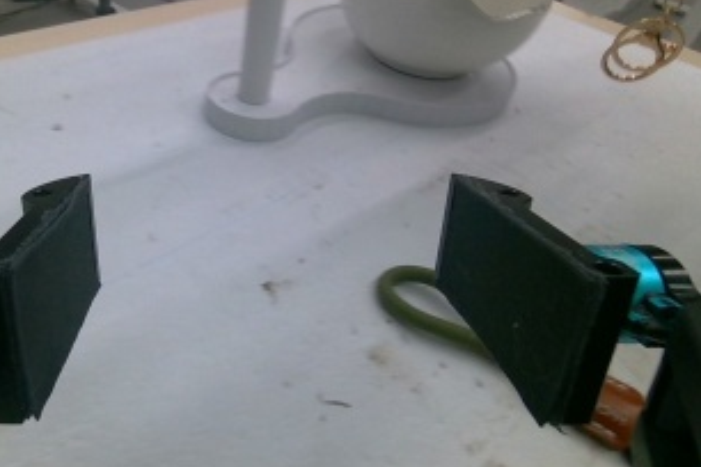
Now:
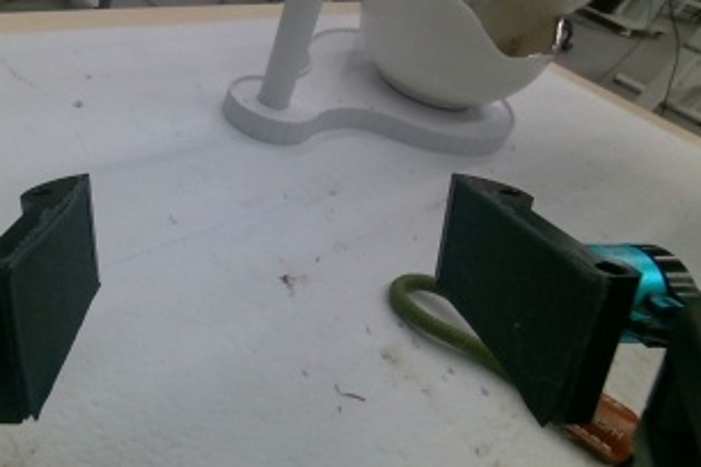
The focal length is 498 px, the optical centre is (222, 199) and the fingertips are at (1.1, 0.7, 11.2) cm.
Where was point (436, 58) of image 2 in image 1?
[419, 28]
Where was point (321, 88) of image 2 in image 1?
[306, 74]
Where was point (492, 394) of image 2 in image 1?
[487, 386]
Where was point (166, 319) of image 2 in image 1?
[145, 342]
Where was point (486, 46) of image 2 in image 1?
[473, 9]
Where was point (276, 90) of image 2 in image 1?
[252, 86]
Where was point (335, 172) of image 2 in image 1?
[321, 164]
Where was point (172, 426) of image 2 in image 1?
[152, 453]
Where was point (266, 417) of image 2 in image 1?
[246, 435]
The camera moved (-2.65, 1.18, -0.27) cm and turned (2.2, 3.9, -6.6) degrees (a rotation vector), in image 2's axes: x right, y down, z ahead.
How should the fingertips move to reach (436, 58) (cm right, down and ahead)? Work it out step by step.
Match in image 1: (419, 28)
Lens distortion: small
Without the rotation = (419, 28) rotated by (-2.2, -3.9, 6.6) degrees = (395, 74)
Disparity in x = 395 - 436 = -41 px
Pixels from centre = 395 - 222 = 173 px
Depth = (focal length · move right - pixels from centre · move ahead) / disparity = (498 · (-2.65) - 173 · (-0.27)) / (-41) = (-1319.7 - (-46.71)) / (-41) = -1272.99 / (-41) = 31.0 cm
Right of the camera = (x - centre x) · depth / focal length = (436 - 222) · 31.0 / 498 = 13.3 cm
Down from the camera = (y - centre y) · depth / focal length = (58 - 199) · 31.0 / 498 = -8.8 cm
From the fingertips = (right, down, depth) - fingertips = (13.3, -8.8, 31.0) - (1.1, 0.7, 11.2) = (12.2, -9.5, 19.8) cm
Between the fingers? no
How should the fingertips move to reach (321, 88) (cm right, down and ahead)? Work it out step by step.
Match in image 1: (306, 74)
Lens distortion: small
Without the rotation = (306, 74) rotated by (-2.2, -3.9, 6.6) degrees = (283, 104)
Disparity in x = 283 - 321 = -38 px
Pixels from centre = 283 - 222 = 61 px
Depth = (focal length · move right - pixels from centre · move ahead) / disparity = (498 · (-2.65) - 61 · (-0.27)) / (-38) = (-1319.7 - (-16.47)) / (-38) = -1303.23 / (-38) = 34.3 cm
Right of the camera = (x - centre x) · depth / focal length = (321 - 222) · 34.3 / 498 = 6.8 cm
Down from the camera = (y - centre y) · depth / focal length = (88 - 199) · 34.3 / 498 = -7.6 cm
From the fingertips = (right, down, depth) - fingertips = (6.8, -7.6, 34.3) - (1.1, 0.7, 11.2) = (5.7, -8.3, 23.1) cm
Between the fingers? no
